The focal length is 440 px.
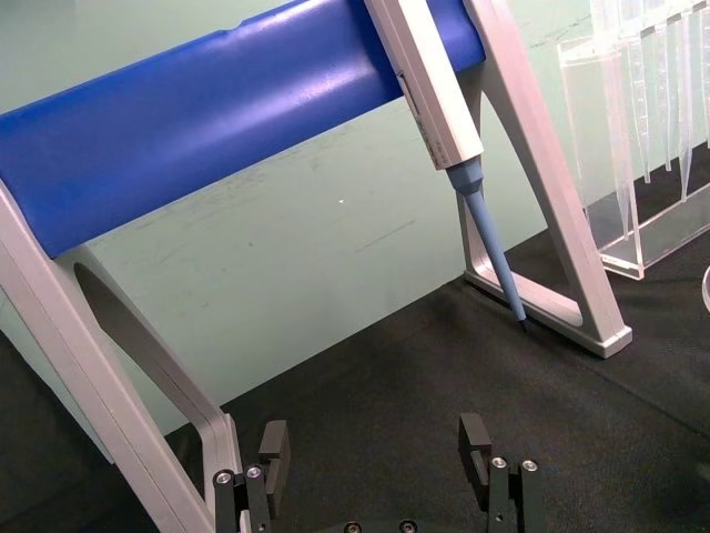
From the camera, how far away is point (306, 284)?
0.72m

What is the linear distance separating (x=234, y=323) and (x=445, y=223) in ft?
1.31

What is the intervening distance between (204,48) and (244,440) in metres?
0.29

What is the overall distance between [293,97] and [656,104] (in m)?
0.34

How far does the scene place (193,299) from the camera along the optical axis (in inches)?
26.32

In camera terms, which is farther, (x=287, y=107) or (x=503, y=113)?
(x=503, y=113)

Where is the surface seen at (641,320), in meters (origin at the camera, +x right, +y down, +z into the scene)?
(0.197, 0.042, 0.299)

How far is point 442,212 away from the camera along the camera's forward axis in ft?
2.53

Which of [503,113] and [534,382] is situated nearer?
[503,113]

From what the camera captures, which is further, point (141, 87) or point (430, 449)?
point (430, 449)

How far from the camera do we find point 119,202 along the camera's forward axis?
0.22 meters

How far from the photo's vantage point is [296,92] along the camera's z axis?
23.7 cm

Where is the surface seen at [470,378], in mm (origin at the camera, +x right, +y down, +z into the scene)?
(83, 86, 319)

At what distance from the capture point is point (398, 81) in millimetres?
252

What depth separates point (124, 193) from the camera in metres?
0.22

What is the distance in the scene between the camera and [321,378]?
0.39 meters

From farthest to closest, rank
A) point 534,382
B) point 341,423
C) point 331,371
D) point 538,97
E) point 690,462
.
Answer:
1. point 331,371
2. point 341,423
3. point 534,382
4. point 538,97
5. point 690,462

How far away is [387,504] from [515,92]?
0.26 m

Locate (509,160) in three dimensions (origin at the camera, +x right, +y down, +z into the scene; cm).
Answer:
(26.9, -17.5, 76.7)

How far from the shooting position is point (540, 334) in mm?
330

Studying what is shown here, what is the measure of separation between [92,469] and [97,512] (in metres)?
0.37

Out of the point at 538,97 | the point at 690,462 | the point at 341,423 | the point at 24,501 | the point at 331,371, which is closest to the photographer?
the point at 690,462

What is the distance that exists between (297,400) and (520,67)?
30.3cm
